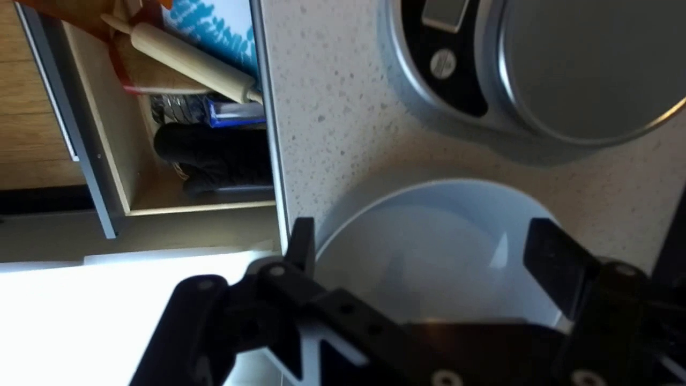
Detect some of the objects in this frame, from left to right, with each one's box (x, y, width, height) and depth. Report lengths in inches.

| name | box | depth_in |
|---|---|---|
| open wooden drawer | [64, 23, 210, 193] | 37.2 |
| wooden rolling pin | [101, 14, 162, 90] | 31.1 |
| black oven mitt | [154, 123, 119, 73] | 34.2 |
| blue and white cloth | [163, 0, 96, 83] | 30.3 |
| white bowl | [315, 170, 246, 157] | 12.2 |
| silver kitchen scale | [386, 0, 300, 146] | 8.9 |

